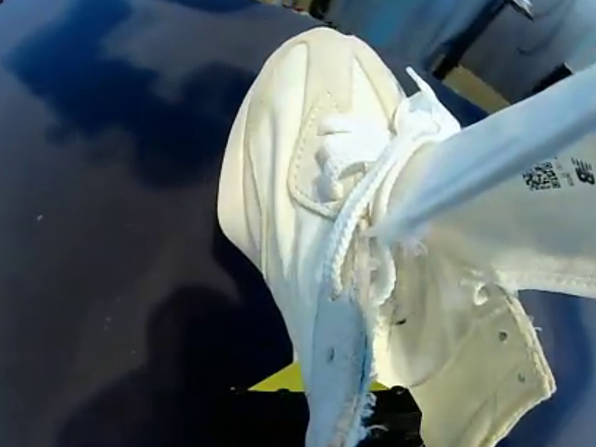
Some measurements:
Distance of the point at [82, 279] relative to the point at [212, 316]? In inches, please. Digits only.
4.3
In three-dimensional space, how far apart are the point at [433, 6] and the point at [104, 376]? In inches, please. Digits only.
31.5
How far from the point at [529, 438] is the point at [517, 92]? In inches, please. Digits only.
96.2
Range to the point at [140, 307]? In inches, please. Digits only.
7.8
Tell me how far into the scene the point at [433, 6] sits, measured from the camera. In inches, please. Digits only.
19.9
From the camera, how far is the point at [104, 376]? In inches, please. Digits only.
6.8
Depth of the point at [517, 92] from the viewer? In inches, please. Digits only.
69.3
